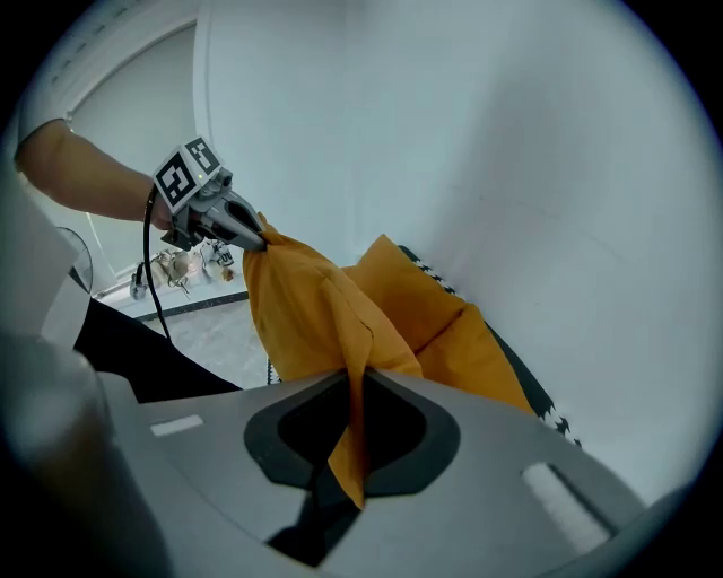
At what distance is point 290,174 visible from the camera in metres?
1.002

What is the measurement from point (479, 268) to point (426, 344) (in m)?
0.247

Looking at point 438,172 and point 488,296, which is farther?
point 438,172

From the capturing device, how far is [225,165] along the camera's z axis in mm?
812

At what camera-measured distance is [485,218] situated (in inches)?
13.90

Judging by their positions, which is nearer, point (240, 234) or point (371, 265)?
point (240, 234)

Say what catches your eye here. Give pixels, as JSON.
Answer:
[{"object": "cloth", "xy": [311, 316]}]

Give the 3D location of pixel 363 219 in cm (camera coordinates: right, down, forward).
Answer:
(1.8, -49.4, 119.6)

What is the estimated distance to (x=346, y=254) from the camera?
151.4 cm

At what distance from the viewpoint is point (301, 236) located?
1.301 meters

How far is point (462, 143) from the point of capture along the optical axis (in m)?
0.339

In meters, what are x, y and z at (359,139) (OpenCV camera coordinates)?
(-0.006, -0.992, 0.933)

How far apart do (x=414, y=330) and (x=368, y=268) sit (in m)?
0.302

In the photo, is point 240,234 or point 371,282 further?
point 371,282

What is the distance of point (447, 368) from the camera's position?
322 millimetres

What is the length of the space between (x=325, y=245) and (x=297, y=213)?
1.147 ft

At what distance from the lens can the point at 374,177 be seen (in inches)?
34.90

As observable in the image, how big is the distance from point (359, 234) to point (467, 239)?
0.937 m
